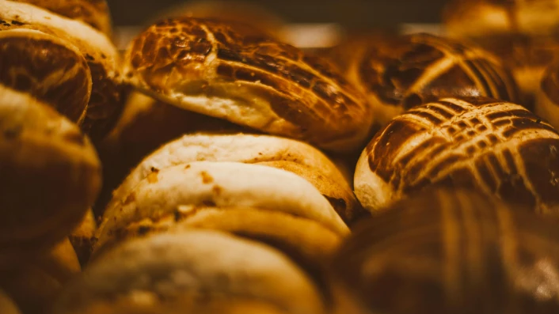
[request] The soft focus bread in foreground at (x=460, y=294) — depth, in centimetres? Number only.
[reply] 22.8
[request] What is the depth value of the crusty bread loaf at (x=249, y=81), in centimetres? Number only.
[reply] 35.3
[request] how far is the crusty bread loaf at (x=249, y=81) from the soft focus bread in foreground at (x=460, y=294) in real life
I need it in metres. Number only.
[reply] 0.169
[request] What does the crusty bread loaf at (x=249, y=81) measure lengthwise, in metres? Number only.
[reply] 0.122
